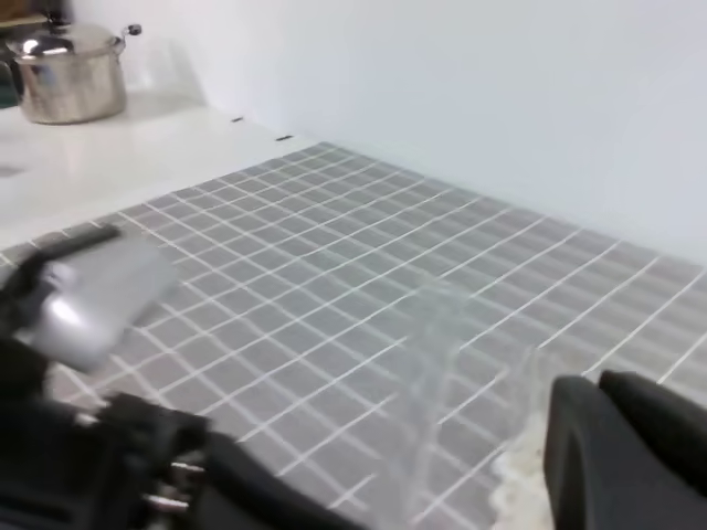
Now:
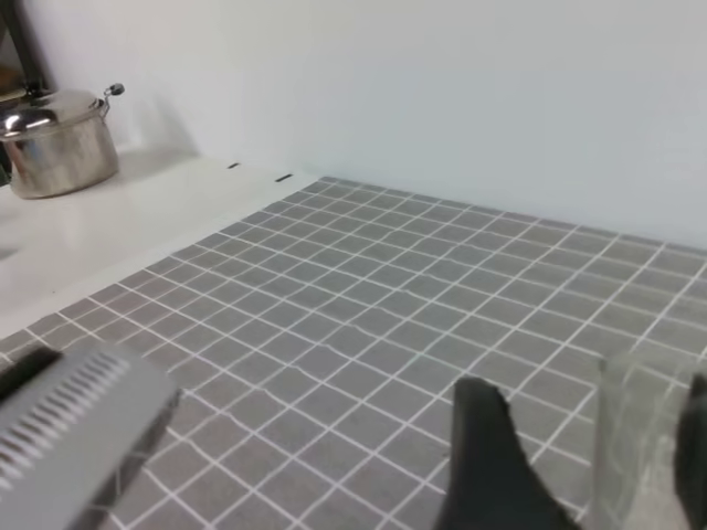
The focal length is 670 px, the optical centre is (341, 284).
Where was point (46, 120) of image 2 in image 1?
[64, 50]
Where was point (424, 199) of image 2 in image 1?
[413, 175]
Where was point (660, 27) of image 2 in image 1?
[641, 44]
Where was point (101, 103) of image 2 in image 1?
[117, 40]
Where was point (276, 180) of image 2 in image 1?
[276, 139]
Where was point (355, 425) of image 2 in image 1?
[321, 357]
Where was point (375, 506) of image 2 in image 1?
[329, 421]
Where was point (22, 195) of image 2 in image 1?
[30, 119]
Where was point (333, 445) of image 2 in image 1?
[300, 371]
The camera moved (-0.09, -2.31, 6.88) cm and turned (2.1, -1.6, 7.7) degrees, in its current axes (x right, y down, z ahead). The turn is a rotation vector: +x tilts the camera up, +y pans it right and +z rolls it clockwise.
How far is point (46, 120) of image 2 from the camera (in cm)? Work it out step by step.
Same point in image 1: (64, 50)
Lens distortion: small
With the camera's turn undone = (64, 50) rotated by (-2.1, 1.6, -7.7) degrees = (62, 117)
Shift in x = 62 - 46 = 16 px
Pixels from centre = 62 - 341 = -279 px
Depth = (focal length * move right - pixels from centre * move ahead) / shift = (670 * (-0.09) - (-279) * 6.88) / 16 = (-60.3 - (-1919.52)) / 16 = 1859.22 / 16 = 116.2 cm
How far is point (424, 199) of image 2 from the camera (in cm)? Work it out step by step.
Same point in image 1: (413, 175)
Lens distortion: small
With the camera's turn undone = (413, 175) rotated by (-2.1, 1.6, -7.7) degrees = (418, 190)
Shift in y = 190 - 199 = -9 px, too small to triangulate
Depth by eye ≈ 90.7 cm
